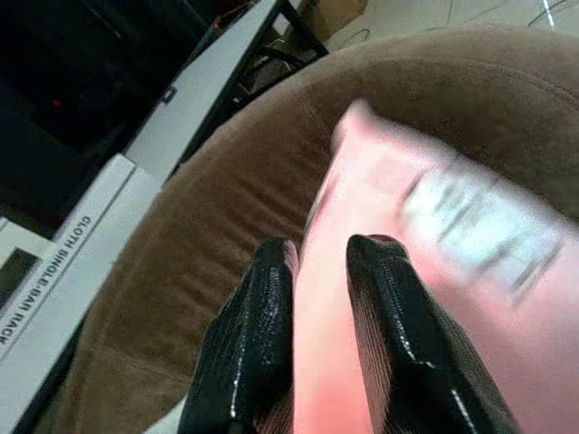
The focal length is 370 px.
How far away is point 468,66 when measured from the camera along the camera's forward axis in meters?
0.383

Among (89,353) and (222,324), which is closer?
(222,324)

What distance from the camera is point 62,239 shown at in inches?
35.10

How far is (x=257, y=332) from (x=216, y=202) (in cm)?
48.5

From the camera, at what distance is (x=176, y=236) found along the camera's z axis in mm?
534

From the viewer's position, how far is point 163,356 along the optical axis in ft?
1.623

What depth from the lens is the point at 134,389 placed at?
0.474m

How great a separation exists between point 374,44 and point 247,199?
261mm

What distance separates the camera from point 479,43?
0.380 metres

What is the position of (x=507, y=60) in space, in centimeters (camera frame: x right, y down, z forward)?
(21.4, -15.5, 36.5)

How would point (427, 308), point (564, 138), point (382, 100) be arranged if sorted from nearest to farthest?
point (427, 308), point (564, 138), point (382, 100)

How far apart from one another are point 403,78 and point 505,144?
0.433ft

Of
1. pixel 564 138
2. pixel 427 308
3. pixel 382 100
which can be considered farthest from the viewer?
pixel 382 100

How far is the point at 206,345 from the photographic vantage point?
0.221ft

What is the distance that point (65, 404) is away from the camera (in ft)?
1.613

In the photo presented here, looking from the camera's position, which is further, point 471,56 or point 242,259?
point 242,259

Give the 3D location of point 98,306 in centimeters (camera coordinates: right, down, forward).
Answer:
(-28.1, 13.2, 53.6)

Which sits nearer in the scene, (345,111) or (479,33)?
(479,33)

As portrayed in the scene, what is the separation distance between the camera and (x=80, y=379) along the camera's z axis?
495 mm

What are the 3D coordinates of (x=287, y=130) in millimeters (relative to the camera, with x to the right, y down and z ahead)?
(-7, -118, 510)

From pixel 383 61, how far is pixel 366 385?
43.7cm

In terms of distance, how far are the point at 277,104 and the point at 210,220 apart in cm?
19.1
